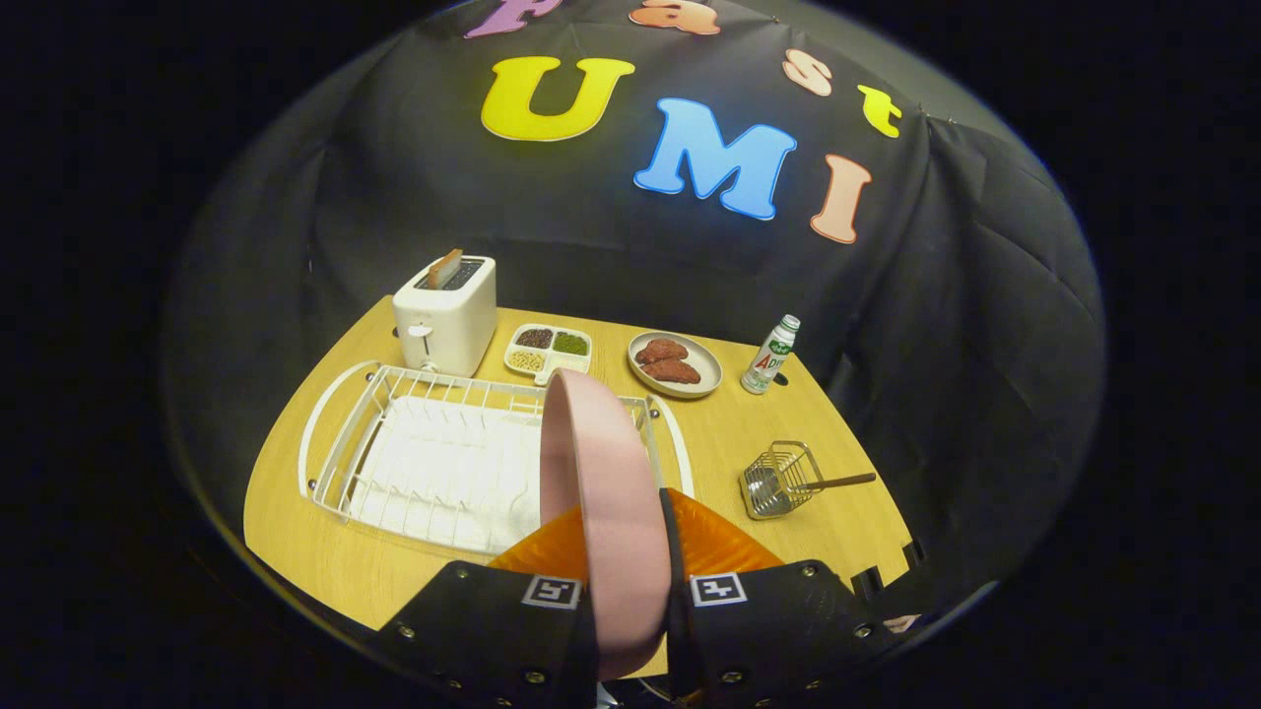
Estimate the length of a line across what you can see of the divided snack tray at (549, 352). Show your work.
Physical span: about 16.2 cm
Opposite edges: (506, 348), (590, 363)
Span in the image = sqrt((590 - 506)^2 + (363 - 348)^2) = 85 px
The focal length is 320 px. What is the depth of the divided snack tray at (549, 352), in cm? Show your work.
Distance = focal length * physical span / span in the image = 320 * 16.2 / 85 = 61.0 cm
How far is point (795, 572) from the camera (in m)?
0.061
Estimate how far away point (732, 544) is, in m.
0.087
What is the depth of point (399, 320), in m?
0.369
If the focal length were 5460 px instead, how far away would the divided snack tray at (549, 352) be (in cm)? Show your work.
Distance = focal length * physical span / span in the image = 5460 * 16.2 / 85 = 1040.6 cm
